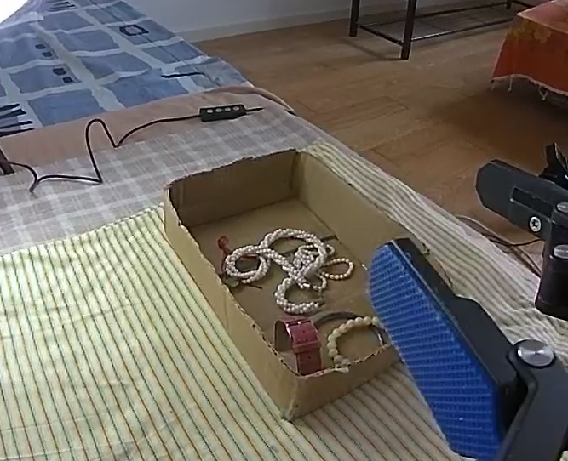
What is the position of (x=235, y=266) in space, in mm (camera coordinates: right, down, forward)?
(-44, 34, 496)

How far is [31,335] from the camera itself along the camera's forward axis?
411 mm

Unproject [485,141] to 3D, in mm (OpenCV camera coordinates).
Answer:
(605, -223, 1465)

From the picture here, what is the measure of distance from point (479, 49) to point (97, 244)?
2086 mm

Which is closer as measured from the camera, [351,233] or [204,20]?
[351,233]

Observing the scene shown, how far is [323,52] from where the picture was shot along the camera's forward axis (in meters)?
1.952

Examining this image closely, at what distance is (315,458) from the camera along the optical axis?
0.363 metres

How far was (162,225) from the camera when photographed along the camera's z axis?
55.0cm

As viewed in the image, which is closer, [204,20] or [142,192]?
[142,192]

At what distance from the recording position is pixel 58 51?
0.978 m

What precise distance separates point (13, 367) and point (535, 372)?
0.402 meters

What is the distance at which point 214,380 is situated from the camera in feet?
1.345

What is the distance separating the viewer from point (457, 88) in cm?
177.3

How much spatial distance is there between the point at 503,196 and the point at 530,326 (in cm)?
35.6

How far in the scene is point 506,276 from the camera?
0.534 meters

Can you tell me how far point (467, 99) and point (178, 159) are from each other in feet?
4.394

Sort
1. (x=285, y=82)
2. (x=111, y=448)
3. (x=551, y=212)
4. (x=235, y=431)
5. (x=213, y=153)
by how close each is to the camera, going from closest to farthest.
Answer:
(x=551, y=212), (x=111, y=448), (x=235, y=431), (x=213, y=153), (x=285, y=82)

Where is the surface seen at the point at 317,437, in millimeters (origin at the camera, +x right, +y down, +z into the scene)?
(32, 158, 378)

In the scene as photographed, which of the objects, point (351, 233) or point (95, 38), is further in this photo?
point (95, 38)

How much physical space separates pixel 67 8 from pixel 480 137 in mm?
1263

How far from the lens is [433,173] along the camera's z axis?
1322mm

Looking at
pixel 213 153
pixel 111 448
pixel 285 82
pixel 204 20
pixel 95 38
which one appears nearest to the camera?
pixel 111 448

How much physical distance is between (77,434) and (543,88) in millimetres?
1746
